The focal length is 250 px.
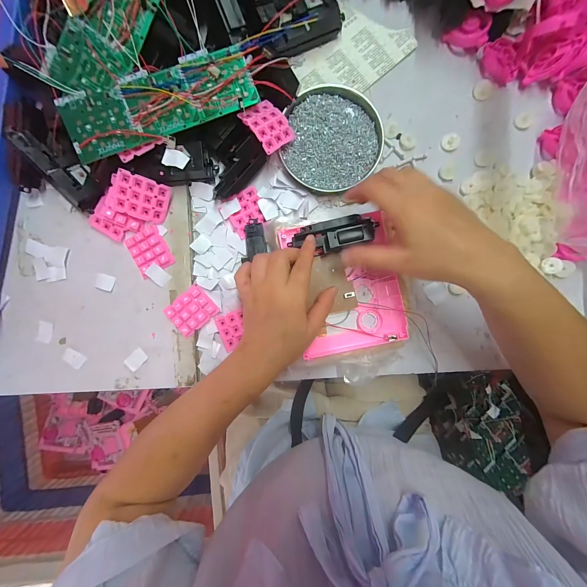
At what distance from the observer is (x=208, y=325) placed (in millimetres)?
344

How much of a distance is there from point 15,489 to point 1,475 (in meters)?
0.08

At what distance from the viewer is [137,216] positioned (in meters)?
0.32

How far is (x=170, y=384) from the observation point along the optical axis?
33.7cm

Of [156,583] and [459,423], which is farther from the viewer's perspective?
[459,423]

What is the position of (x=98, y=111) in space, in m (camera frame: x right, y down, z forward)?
(-0.222, -0.206, 0.280)

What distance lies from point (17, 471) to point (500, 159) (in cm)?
161.1

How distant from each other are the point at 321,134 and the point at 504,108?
26.1 cm

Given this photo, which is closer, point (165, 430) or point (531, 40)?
point (165, 430)

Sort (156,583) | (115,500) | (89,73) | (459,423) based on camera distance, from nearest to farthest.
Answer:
1. (156,583)
2. (115,500)
3. (89,73)
4. (459,423)

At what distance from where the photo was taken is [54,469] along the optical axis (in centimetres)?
97.6

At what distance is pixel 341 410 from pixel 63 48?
1.873 ft

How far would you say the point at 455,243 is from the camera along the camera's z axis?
0.20 metres

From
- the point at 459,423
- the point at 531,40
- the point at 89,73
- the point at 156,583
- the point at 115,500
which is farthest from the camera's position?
the point at 459,423

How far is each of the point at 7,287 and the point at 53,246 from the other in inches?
3.57

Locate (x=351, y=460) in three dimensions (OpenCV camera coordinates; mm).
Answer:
(62, 179, 264)

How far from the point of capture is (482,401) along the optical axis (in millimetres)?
577

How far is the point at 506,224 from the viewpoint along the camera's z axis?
0.34m

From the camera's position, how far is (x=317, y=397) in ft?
1.33

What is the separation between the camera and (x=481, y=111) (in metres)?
0.34

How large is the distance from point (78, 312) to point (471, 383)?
2.574 feet

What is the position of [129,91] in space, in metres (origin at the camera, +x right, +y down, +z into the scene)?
(-0.187, -0.231, 0.282)
